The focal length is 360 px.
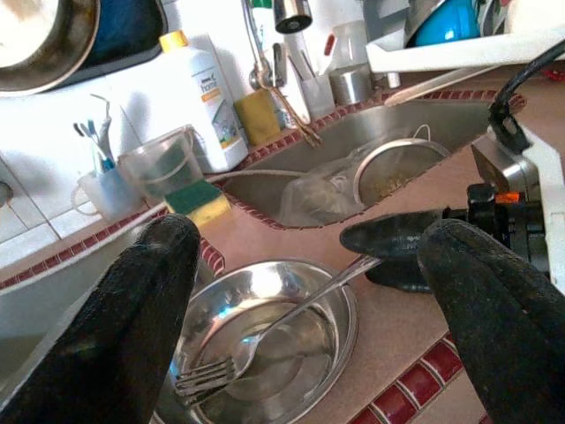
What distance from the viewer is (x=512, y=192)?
0.193m

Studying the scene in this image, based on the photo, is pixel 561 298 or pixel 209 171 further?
pixel 209 171

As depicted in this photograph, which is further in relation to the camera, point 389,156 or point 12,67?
point 389,156

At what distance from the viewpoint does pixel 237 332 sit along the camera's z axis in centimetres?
26.6

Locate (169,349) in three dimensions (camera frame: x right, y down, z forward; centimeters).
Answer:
(-2.6, 3.2, 8.1)

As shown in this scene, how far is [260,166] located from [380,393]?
19.39 inches

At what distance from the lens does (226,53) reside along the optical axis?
65.0 cm

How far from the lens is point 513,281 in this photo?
0.067m

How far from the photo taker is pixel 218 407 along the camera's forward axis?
216 mm

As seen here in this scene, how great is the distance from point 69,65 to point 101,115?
7.8 cm

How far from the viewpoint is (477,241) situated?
8.1 cm

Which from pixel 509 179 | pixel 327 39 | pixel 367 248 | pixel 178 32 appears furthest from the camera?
pixel 327 39

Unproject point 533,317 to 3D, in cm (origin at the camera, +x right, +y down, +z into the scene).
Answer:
(4.3, 1.8, 6.0)

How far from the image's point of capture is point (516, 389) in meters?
0.065

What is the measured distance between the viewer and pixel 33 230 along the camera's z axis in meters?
0.567

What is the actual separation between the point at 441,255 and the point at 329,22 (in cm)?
76.7

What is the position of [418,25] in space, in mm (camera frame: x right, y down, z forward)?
(250, -342, 654)

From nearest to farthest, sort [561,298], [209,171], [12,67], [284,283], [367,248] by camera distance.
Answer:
[561,298] → [367,248] → [284,283] → [12,67] → [209,171]

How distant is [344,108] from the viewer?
73.2 centimetres

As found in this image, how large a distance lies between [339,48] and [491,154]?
584 millimetres

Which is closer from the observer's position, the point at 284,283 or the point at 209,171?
the point at 284,283

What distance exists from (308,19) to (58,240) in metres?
0.518

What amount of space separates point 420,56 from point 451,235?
24.42 inches
